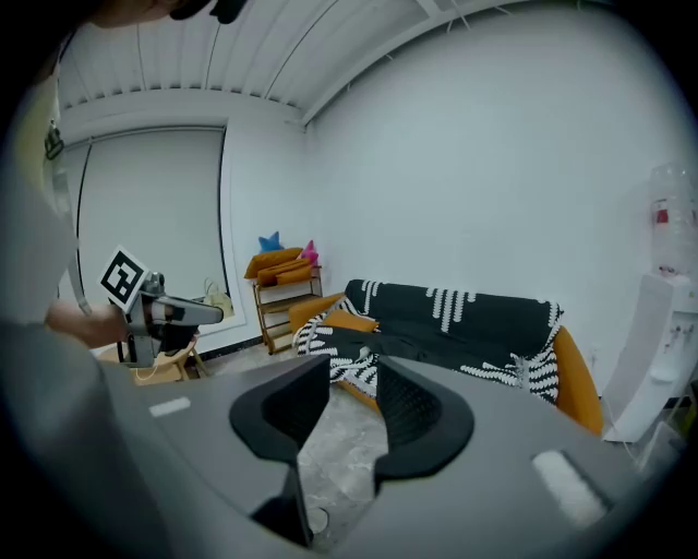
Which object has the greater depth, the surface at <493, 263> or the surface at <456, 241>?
the surface at <456, 241>
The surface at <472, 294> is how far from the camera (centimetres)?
83.7 centimeters
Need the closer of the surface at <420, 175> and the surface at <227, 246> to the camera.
the surface at <420, 175>
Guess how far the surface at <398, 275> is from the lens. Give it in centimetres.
123.3 centimeters
